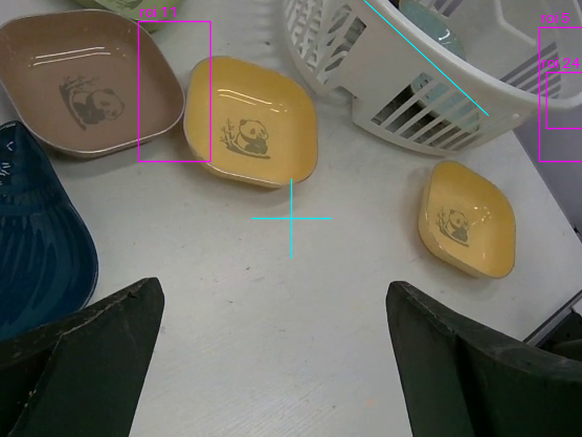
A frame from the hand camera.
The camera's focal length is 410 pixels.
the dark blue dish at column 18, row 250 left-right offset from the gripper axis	left: 20.1 cm
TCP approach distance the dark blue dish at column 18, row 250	10.9 cm
